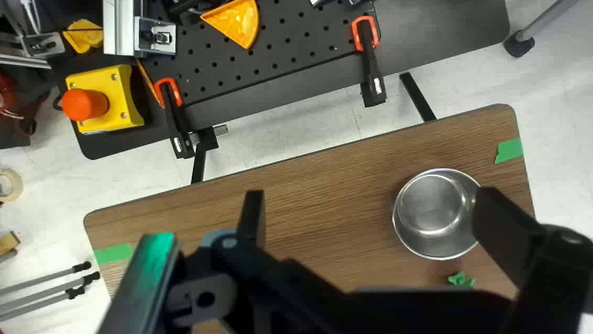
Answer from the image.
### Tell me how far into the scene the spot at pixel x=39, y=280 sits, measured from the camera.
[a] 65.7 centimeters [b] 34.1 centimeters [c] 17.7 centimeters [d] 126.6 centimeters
d

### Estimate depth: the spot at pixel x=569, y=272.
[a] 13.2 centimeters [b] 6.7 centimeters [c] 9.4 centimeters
c

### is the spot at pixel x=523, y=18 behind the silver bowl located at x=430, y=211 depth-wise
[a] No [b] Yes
b

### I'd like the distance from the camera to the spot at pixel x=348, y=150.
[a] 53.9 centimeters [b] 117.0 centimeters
a

